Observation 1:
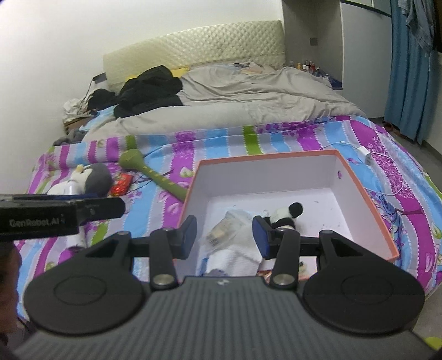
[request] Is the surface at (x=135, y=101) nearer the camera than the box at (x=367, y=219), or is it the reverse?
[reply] box at (x=367, y=219)
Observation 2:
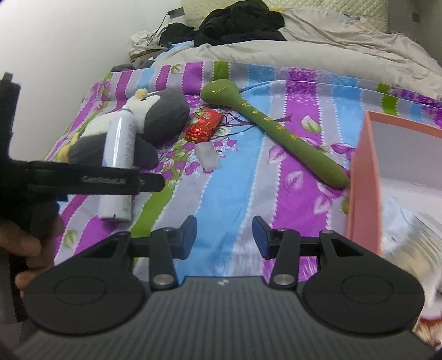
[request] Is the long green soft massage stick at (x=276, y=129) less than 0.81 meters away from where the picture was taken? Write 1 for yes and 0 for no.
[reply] 1
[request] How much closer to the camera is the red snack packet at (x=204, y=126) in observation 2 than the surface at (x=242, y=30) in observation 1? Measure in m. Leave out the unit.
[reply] 1.16
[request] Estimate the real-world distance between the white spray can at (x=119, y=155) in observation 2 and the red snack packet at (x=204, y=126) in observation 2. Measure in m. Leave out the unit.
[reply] 0.19
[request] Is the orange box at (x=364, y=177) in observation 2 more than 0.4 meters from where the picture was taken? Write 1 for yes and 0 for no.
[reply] 0
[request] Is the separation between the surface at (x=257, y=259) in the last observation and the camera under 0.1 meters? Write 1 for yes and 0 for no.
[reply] 0
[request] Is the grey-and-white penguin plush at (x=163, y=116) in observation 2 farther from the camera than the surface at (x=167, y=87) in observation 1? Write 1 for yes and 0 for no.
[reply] 0
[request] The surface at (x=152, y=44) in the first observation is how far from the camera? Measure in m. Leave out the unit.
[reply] 1.62
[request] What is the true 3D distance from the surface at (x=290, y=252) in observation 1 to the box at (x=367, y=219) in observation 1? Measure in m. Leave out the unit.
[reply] 0.31
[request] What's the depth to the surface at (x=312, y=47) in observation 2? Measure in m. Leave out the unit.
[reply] 0.49
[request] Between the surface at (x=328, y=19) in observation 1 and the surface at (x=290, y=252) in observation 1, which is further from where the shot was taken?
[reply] surface at (x=328, y=19) in observation 1
